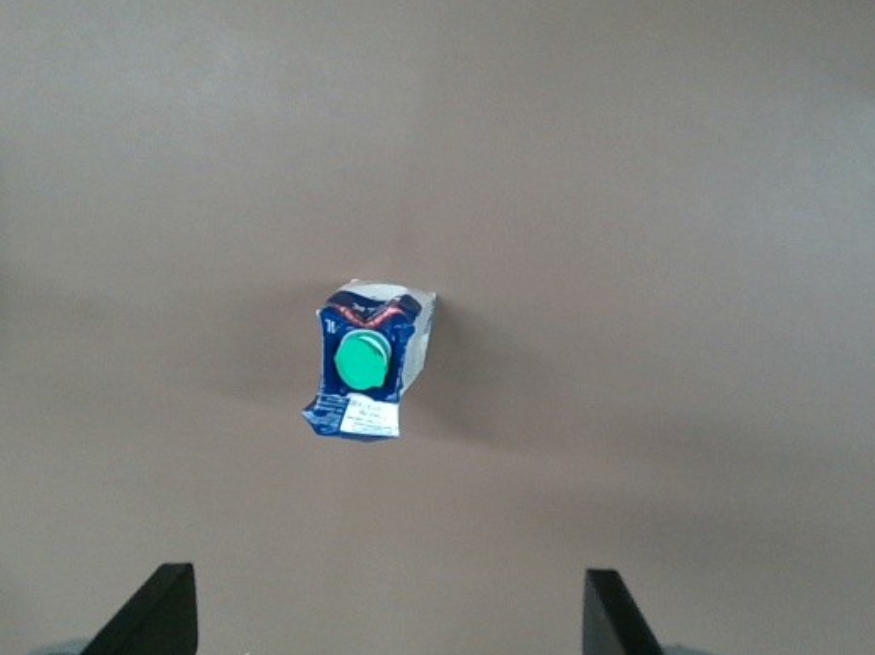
wrist view, how much up or down to line the jaws with the green cap?
Go 26mm up.
depth of the green cap
384mm or so.
How far to the left or right of where the gripper is pointing is the green cap?
Roughly 33mm to the left.
